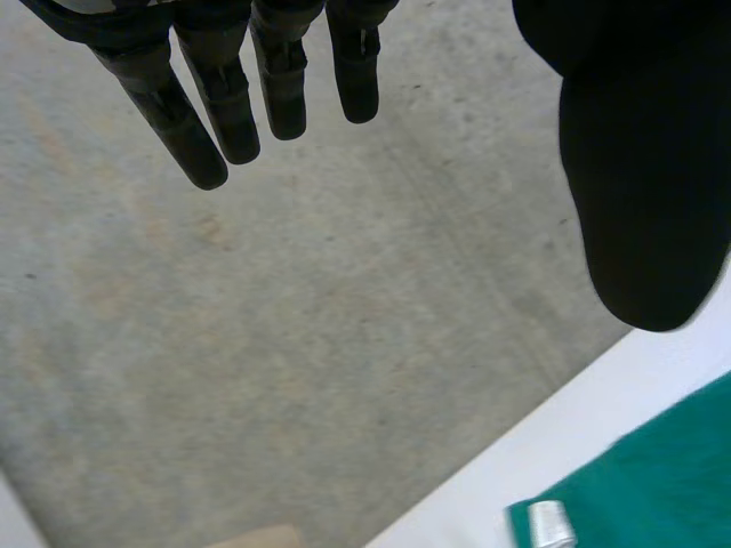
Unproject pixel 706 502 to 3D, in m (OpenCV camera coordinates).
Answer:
(0.203, 0.135, 0.267)

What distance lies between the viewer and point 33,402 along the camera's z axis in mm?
503

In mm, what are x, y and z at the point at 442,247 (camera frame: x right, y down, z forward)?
(96, -39, 570)

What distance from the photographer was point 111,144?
0.546m

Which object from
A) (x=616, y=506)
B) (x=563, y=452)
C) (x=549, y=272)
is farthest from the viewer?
(x=549, y=272)

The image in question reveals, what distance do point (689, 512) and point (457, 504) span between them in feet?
0.789

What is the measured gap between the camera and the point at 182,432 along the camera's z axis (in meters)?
0.512

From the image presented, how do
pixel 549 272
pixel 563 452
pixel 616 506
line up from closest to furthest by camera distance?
pixel 616 506, pixel 563 452, pixel 549 272

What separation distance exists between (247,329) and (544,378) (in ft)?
1.224

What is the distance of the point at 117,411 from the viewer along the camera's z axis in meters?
0.508

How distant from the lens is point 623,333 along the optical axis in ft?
1.919

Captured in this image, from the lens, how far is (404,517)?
51.1cm

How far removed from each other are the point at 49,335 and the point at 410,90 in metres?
0.534

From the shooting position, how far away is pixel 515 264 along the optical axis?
22.81 inches

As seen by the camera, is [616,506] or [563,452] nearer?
[616,506]

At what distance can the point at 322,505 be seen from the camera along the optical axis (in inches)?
20.30

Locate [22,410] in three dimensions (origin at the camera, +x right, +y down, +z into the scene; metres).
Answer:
(-0.388, 0.150, 0.501)

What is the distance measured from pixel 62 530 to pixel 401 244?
50.0 centimetres

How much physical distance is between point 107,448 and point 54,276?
0.683 ft

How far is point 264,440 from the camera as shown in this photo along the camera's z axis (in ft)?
1.703

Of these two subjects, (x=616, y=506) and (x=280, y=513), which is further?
(x=280, y=513)

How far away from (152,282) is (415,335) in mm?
320
